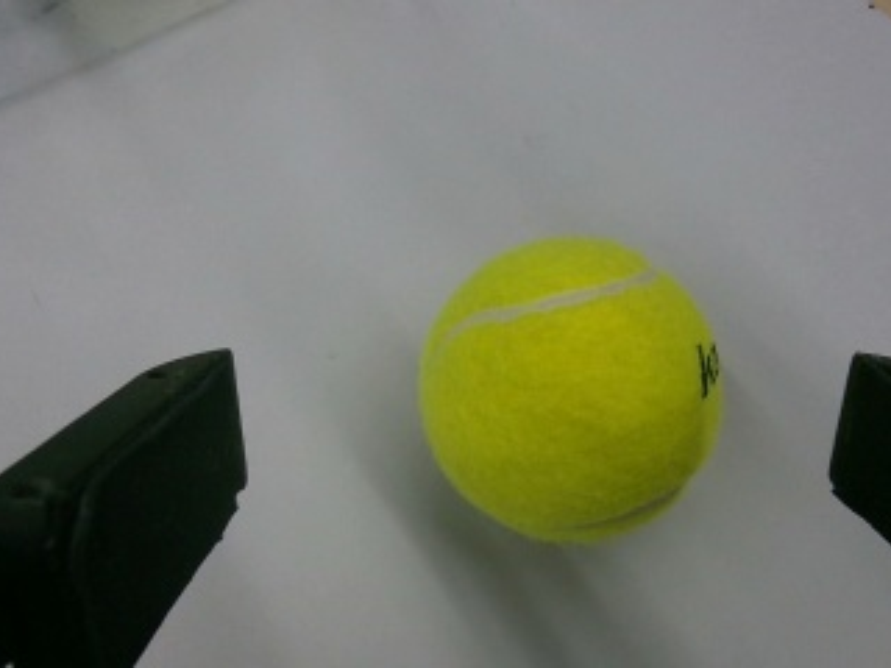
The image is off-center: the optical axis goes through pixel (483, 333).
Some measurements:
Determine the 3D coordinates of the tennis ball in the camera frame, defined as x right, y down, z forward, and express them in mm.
15, 10, 105
